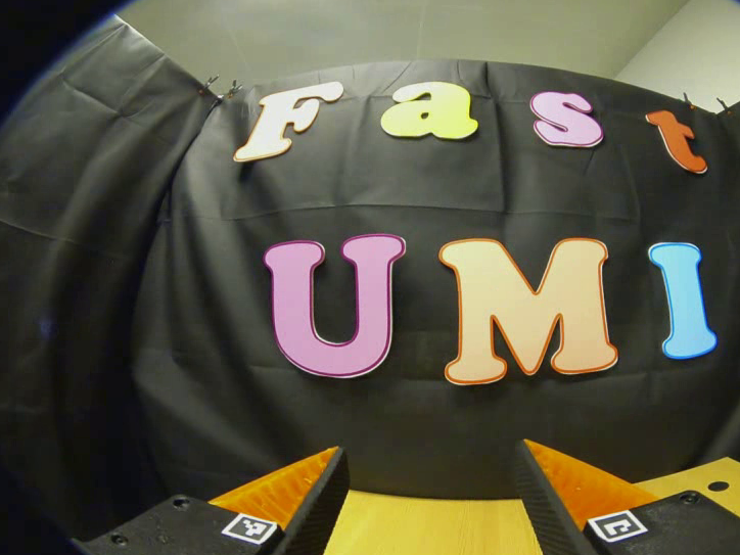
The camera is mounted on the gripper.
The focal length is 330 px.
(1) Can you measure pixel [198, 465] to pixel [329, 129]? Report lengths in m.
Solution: I'd say 1.065 m.
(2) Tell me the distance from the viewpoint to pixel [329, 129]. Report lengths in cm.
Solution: Approximately 76.2 cm.
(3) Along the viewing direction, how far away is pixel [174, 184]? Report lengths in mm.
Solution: Around 845 mm.
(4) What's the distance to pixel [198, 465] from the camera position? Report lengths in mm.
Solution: It's about 672 mm away.
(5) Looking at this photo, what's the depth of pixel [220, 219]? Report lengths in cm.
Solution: 77.4 cm or so.
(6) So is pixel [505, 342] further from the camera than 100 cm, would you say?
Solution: no
